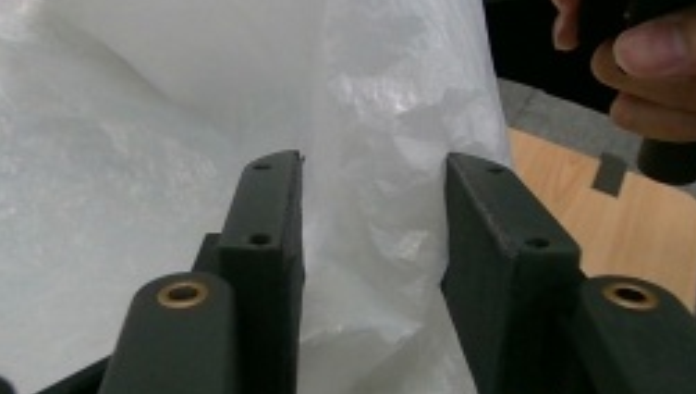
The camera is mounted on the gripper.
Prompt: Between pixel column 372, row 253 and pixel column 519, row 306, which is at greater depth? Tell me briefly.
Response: Pixel column 372, row 253, by depth.

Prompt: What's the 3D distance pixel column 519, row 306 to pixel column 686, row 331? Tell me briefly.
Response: Looks like 1.9 centimeters.

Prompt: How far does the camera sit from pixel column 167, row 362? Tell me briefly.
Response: It's about 6.3 centimeters away.

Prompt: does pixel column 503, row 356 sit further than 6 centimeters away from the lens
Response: Yes

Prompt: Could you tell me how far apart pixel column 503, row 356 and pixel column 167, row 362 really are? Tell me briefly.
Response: roughly 4.3 centimeters

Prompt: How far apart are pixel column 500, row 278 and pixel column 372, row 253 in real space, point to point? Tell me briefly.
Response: Roughly 3.1 centimeters.

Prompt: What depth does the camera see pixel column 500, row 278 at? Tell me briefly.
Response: 7.9 centimeters or so.

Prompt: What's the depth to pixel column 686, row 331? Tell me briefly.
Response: Around 6.8 centimeters.

